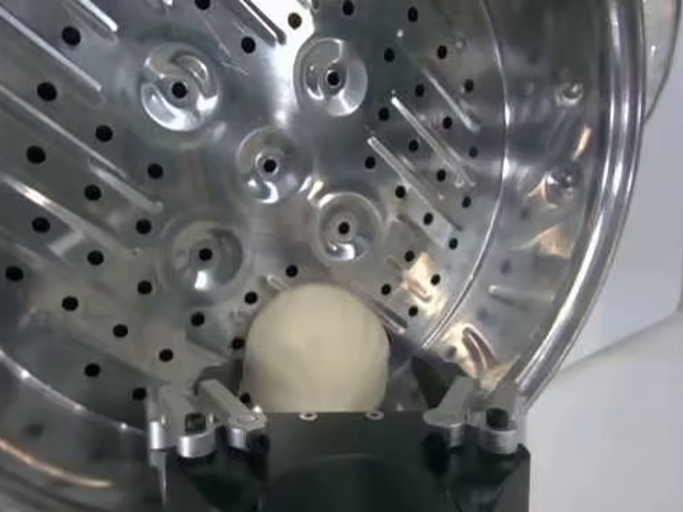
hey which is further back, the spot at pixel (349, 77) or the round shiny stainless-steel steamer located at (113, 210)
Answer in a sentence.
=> Between the spot at pixel (349, 77) and the round shiny stainless-steel steamer located at (113, 210), the greater distance from the camera belongs to the spot at pixel (349, 77).
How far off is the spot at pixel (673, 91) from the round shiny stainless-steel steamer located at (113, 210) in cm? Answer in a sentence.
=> Between the round shiny stainless-steel steamer located at (113, 210) and the spot at pixel (673, 91), the distance is 61.5 centimetres.
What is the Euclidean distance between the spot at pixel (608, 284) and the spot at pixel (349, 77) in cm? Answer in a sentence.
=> The estimated distance from the spot at pixel (349, 77) to the spot at pixel (608, 284) is 48.8 centimetres.
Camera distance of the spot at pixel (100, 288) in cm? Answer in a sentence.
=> The distance between the lens and the spot at pixel (100, 288) is 19.8 centimetres.
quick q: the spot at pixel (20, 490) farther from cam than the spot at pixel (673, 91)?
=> nope
